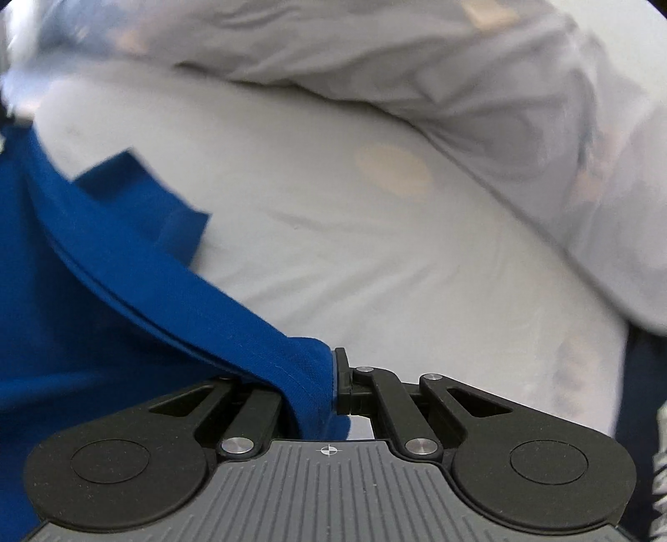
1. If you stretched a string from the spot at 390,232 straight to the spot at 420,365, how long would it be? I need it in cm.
12.5 centimeters
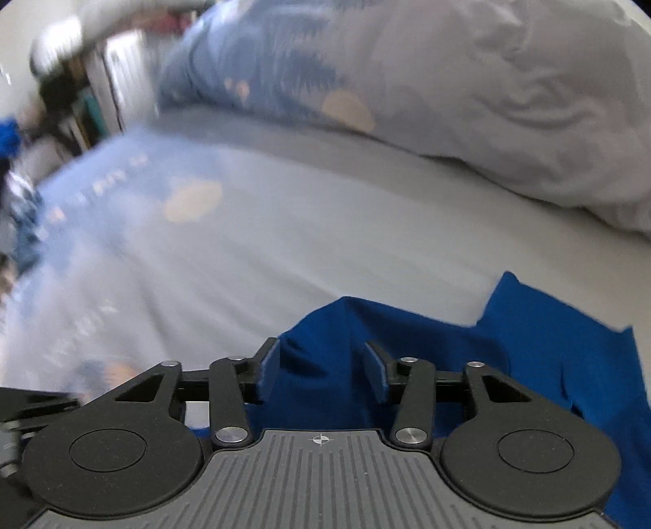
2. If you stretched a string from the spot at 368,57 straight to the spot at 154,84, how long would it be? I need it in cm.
93.8 centimeters
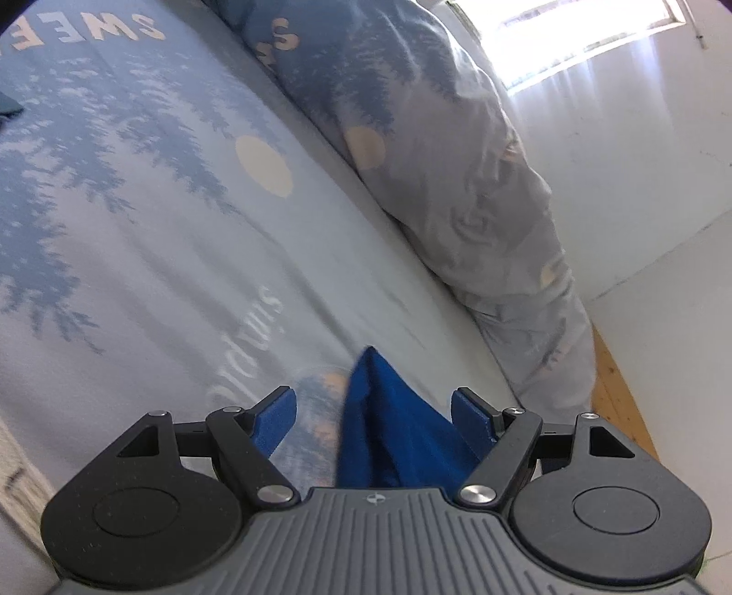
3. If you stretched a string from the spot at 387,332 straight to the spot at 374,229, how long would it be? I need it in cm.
18.6 centimeters
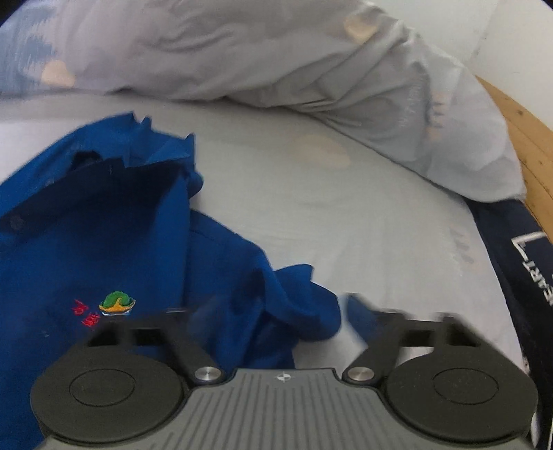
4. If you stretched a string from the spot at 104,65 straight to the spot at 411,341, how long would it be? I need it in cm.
48.8 centimeters
